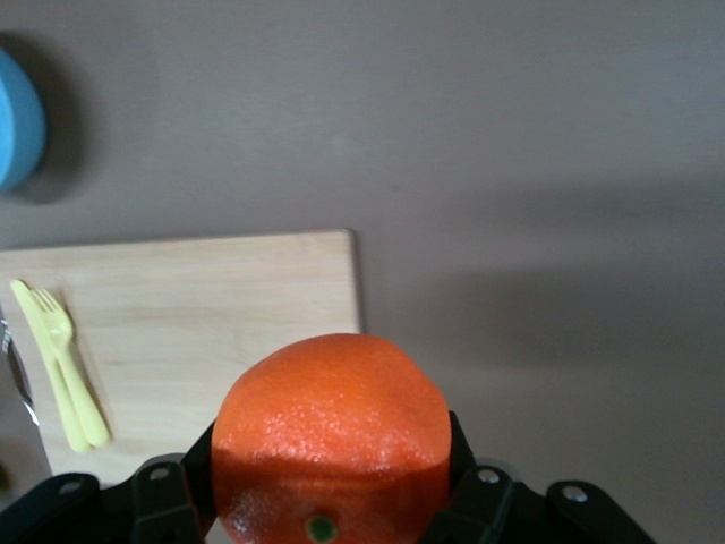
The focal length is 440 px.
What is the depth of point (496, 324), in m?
0.343
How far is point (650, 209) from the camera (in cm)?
30.4
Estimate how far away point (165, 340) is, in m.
0.381
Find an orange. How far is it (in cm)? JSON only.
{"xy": [331, 439], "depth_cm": 11.3}
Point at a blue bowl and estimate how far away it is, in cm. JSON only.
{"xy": [20, 110], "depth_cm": 31.4}
